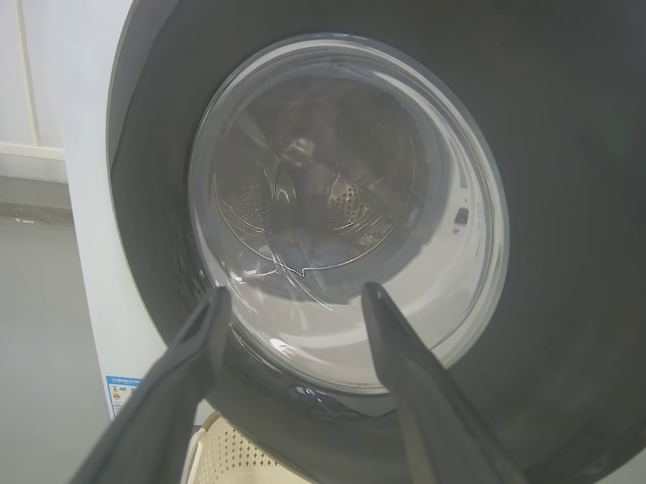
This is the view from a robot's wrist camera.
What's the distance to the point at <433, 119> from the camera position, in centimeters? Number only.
37.8

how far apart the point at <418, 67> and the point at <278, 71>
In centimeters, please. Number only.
14.5

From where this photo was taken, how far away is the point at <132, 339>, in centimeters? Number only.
46.2

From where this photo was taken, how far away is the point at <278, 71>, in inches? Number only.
13.2

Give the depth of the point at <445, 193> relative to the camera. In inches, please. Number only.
17.2

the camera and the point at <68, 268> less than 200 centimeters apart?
Yes.

